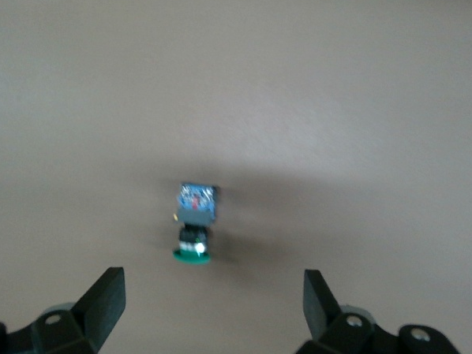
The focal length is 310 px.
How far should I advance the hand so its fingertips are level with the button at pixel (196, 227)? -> 14.2 centimetres.
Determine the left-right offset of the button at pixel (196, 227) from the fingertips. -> Left 2.9 centimetres.
